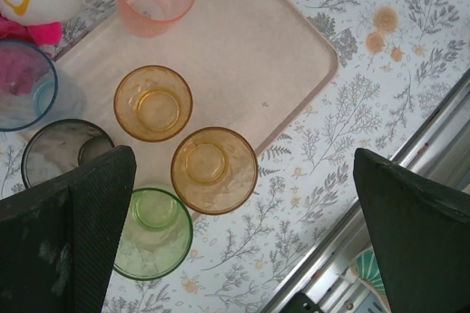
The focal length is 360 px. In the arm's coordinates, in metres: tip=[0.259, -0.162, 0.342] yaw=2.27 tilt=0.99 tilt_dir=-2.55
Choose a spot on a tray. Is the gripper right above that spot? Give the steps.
Tray: at (252, 59)
Going straight down, the gripper lands at: (208, 152)
Gap right in the image ≈ 0.061 m
Gap up in the image ≈ 0.128 m
Image right, in the arm's axes = (cos(yaw), sin(yaw)) = (cos(2.27), sin(2.27)) = (-0.644, 0.765)
Image up, in the arm's axes = (-sin(yaw), cos(yaw)) = (-0.765, -0.644)
Move = gap right × image right + gap up × image up = 0.061 × (-0.644, 0.765) + 0.128 × (-0.765, -0.644) = (-0.137, -0.036) m
Target = tip + move = (0.259, -0.162) + (-0.137, -0.036) = (0.122, -0.198) m
Length of the move = √((-0.137)² + (-0.036)²) = 0.142 m
Lined up (within 0.02 m)? 0.142 ≥ 0.02, so no
